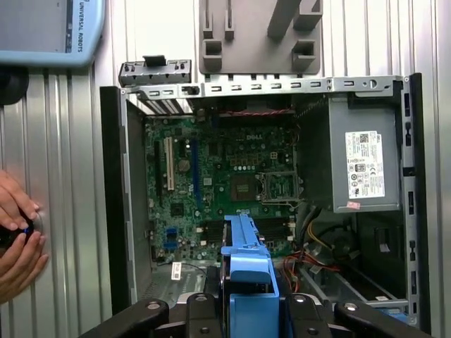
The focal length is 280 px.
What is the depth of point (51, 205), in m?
0.477
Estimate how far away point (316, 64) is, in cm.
47.5
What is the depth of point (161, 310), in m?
0.102
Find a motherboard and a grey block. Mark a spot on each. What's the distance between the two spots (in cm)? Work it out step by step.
Motherboard: at (213, 169), depth ≈ 45.8 cm
Grey block: at (249, 52), depth ≈ 47.1 cm
Difference in the image plane ≈ 20.8 cm
Depth difference = 47.1 - 45.8 = 1.3 cm
Total distance = sqrt(difference in the image plane^2 + depth difference^2) = sqrt(20.8^2 + 1.3^2) = 20.8 cm
